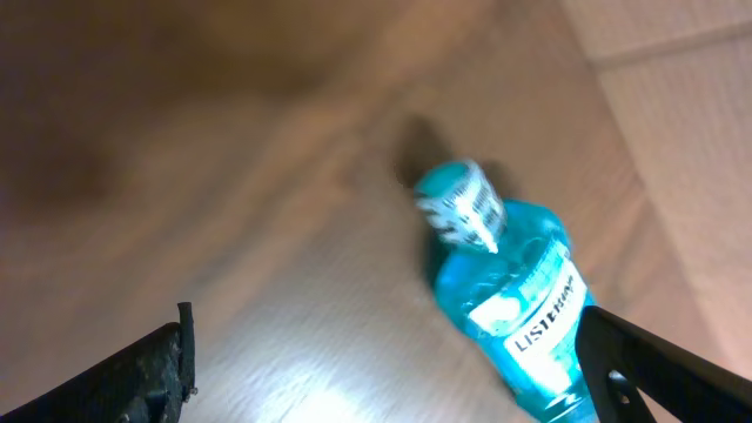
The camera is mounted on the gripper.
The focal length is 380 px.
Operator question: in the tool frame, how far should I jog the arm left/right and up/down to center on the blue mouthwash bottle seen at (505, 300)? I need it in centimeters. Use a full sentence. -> In the gripper's frame, pointing the fingers straight at the blue mouthwash bottle seen at (505, 300) calls for a shift of 6.5 centimeters to the right and 4.6 centimeters down.
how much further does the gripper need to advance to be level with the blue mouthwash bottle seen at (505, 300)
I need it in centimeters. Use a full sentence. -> In the gripper's forward direction, the gap from the tips to the blue mouthwash bottle seen at (505, 300) measures 7.9 centimeters.
